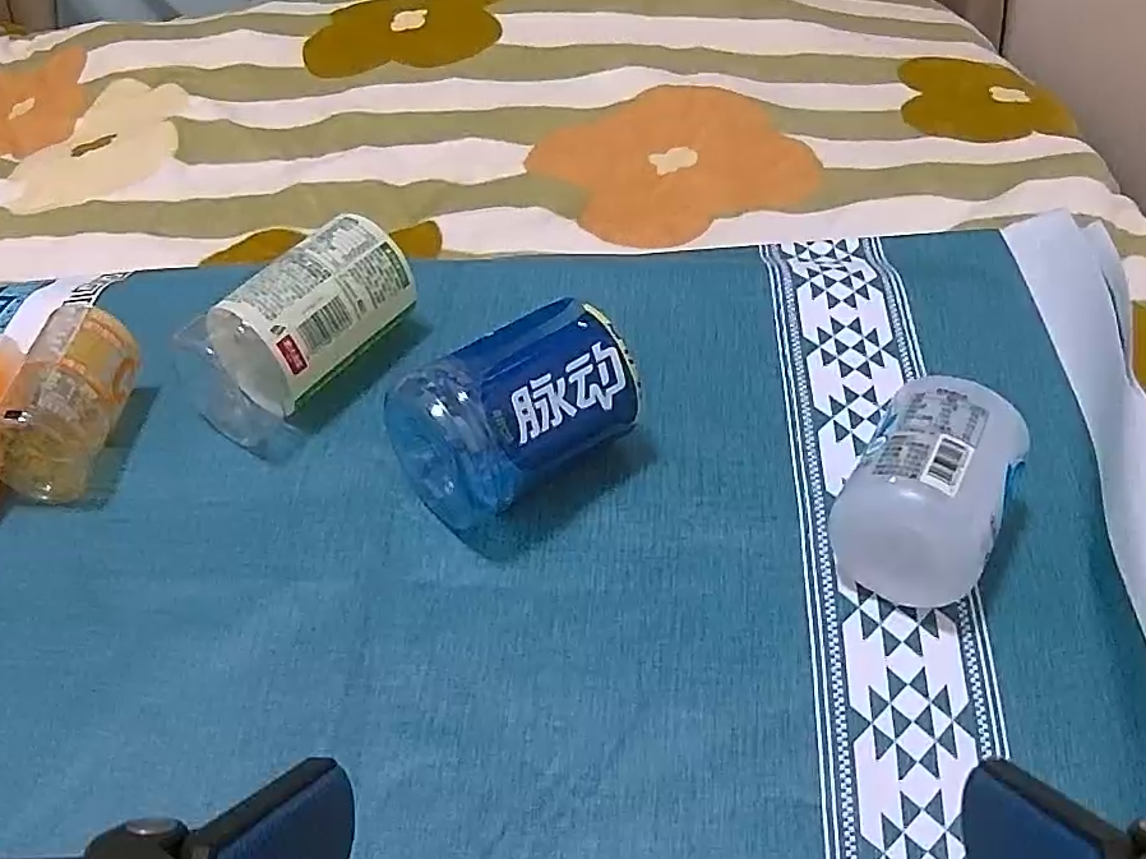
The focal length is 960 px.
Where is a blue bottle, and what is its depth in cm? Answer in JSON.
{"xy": [484, 423], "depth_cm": 33.9}
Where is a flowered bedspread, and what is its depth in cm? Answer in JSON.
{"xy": [597, 106], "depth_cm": 93.8}
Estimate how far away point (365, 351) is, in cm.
44.6
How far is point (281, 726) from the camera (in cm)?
33.0
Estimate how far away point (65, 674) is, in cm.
33.9
